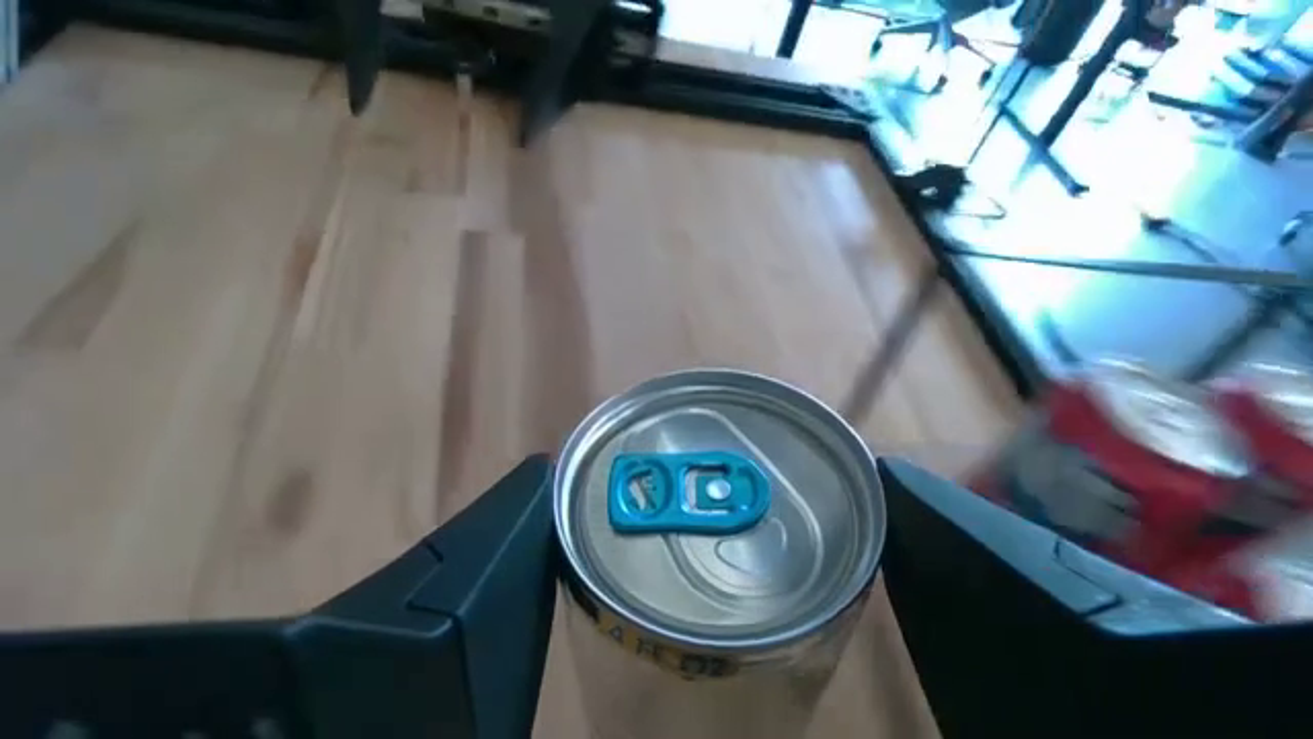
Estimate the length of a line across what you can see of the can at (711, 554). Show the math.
Physical size ≈ 4.4 cm
Endpoints: (563, 554), (881, 554)
Size in pixels = 881 - 563 = 318 px
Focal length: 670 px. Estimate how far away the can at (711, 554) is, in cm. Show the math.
Depth = focal length * physical size / size in pixels = 670 * 4.4 / 318 = 9.3 cm
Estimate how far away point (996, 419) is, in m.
0.477
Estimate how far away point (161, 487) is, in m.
0.312
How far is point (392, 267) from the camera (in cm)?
44.1
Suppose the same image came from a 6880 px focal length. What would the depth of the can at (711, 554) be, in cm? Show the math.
Depth = focal length * physical size / size in pixels = 6880 * 4.4 / 318 = 95.2 cm
